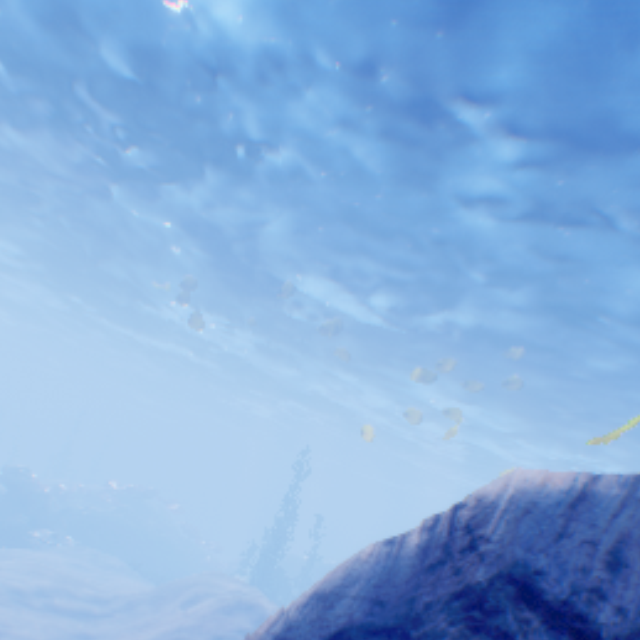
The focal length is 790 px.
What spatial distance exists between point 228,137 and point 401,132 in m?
4.25

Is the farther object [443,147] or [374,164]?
[374,164]

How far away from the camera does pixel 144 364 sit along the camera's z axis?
193ft

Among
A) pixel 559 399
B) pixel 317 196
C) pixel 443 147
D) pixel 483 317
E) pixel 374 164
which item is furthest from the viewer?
pixel 559 399

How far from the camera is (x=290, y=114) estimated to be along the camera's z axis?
52.4 feet

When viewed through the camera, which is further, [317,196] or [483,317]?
[483,317]

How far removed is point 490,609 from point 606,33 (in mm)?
8851

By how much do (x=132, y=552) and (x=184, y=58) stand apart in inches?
1252

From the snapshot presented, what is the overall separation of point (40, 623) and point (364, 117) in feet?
49.8

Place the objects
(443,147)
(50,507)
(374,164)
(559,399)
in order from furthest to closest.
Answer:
(50,507)
(559,399)
(374,164)
(443,147)

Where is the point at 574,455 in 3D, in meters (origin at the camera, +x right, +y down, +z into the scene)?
(11.98, 6.69, 37.40)

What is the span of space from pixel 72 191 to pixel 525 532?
22.6 metres

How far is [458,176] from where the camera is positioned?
52.5ft

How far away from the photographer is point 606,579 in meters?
4.15

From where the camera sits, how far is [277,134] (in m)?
16.9

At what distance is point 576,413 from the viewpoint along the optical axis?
29769mm

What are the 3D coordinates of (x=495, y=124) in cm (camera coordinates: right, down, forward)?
(279, -291, 1397)

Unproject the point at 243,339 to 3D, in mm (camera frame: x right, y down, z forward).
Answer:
(-3639, 1256, 37584)

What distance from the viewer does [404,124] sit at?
49.0 feet

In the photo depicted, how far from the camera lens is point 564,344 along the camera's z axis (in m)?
22.9

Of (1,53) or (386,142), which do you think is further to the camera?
(1,53)

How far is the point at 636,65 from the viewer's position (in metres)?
11.6

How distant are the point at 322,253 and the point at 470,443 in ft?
80.2
